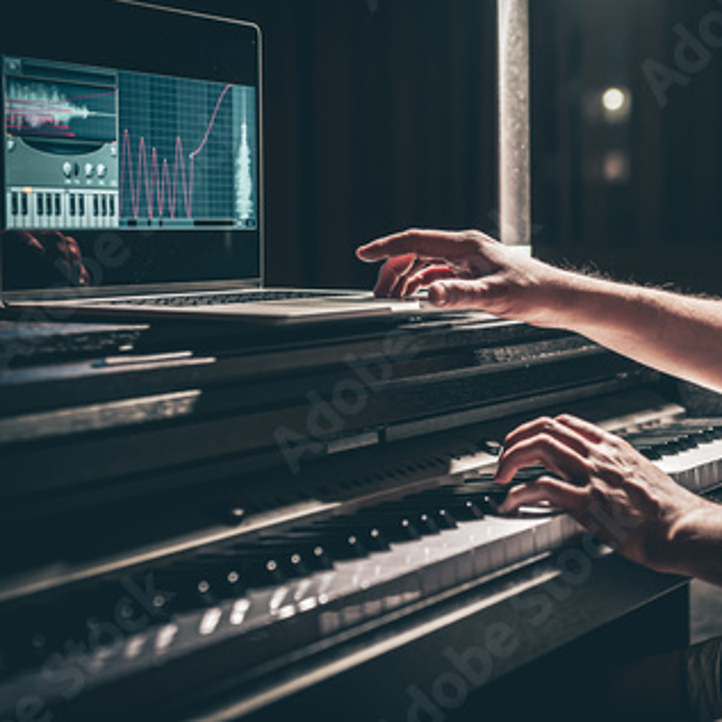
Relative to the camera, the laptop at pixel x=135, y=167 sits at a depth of 43 inches.
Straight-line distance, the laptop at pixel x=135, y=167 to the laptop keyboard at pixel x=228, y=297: 4 inches.
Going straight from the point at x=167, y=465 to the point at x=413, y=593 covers 6 inches.
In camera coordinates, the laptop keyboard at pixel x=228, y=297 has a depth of 44 inches.
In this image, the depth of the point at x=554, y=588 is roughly 37 inches.
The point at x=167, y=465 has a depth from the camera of 35 inches.
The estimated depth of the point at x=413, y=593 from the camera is 34 inches.
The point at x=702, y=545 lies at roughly 36 inches from the camera.
